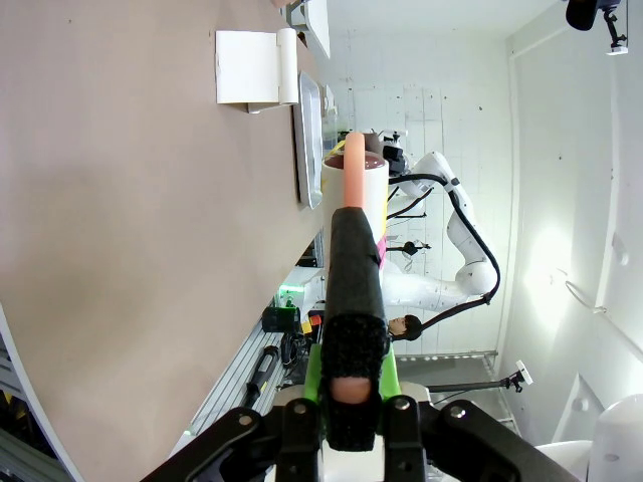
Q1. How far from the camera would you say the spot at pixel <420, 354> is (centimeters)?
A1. 431.9 centimeters

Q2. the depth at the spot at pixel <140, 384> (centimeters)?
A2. 27.1 centimeters

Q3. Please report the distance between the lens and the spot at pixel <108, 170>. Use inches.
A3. 9.5 inches

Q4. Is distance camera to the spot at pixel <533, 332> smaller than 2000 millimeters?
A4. no

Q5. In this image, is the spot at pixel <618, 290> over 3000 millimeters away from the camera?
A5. no

